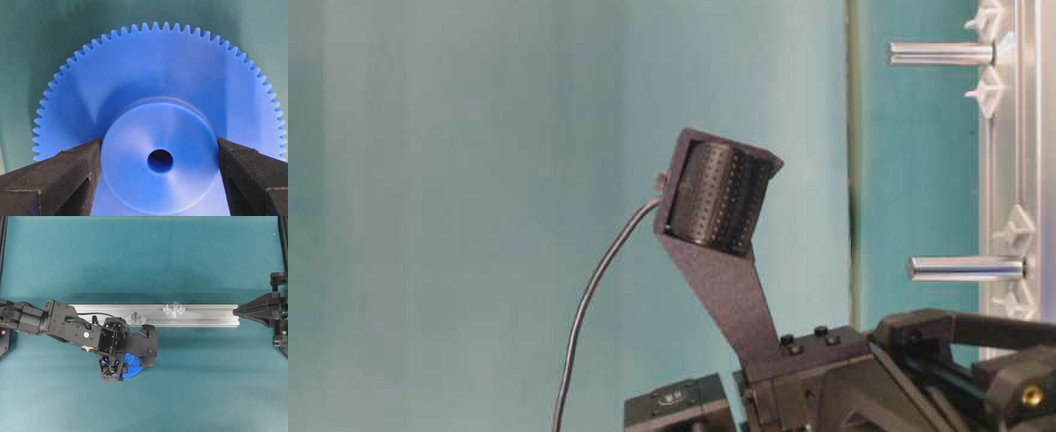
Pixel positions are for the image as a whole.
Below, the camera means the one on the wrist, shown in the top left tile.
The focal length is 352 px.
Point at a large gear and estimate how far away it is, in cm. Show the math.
Position in the image: (166, 187)
Endpoints: (33, 138), (283, 133)
Size in pixels = √((283 - 33)² + (138 - 133)²) = 250 px
Actual size ≈ 12.0 cm
Distance from the camera = focal length × actual size / size in pixels = 352 × 12.0 / 250 = 16.9 cm
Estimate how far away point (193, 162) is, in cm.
16.1
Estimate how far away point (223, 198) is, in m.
0.173
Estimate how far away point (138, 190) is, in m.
0.163
